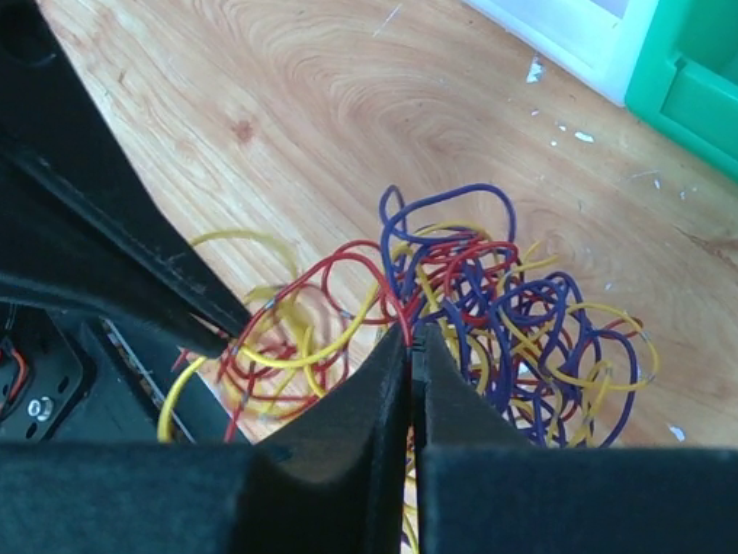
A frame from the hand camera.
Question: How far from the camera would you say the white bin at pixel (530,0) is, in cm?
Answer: 23.9 cm.

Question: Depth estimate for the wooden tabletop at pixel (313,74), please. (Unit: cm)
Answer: Somewhere near 34.9 cm.

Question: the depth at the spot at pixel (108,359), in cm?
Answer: Somewhere near 38.9 cm.

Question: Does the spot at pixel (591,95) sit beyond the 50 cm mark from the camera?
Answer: no

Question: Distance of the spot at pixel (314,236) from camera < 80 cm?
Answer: yes

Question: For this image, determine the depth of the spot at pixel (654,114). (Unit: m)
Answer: That's 0.210 m.

